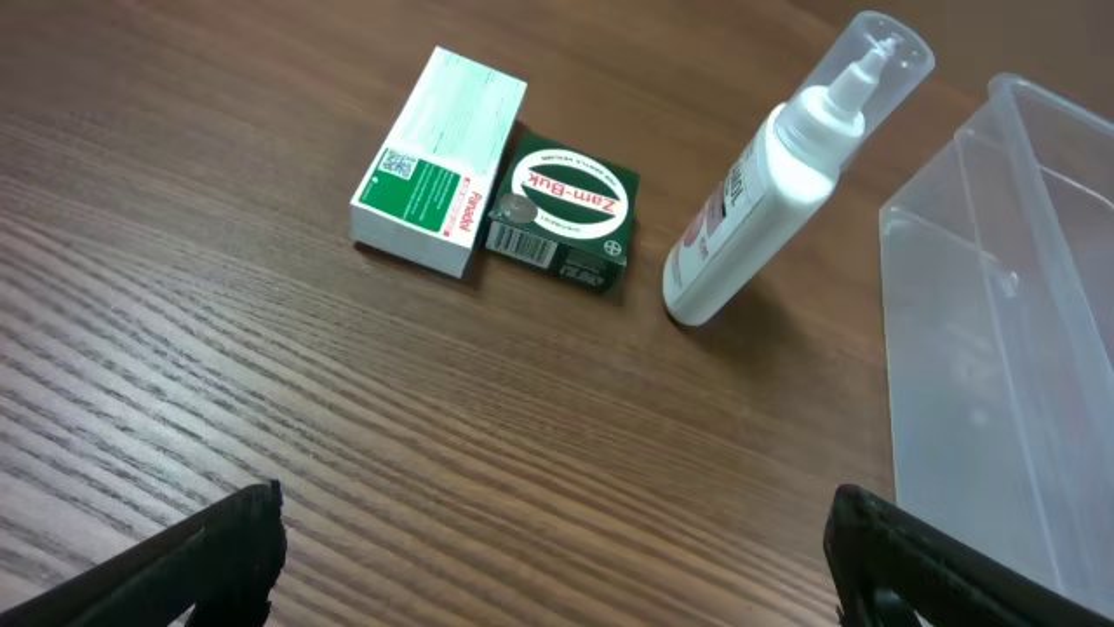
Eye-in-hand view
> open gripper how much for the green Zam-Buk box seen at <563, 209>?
6.4 centimetres.
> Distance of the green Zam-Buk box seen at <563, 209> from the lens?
25.7 centimetres.
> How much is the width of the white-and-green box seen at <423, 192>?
4.9 centimetres.
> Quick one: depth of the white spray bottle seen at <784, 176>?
20.0 centimetres.
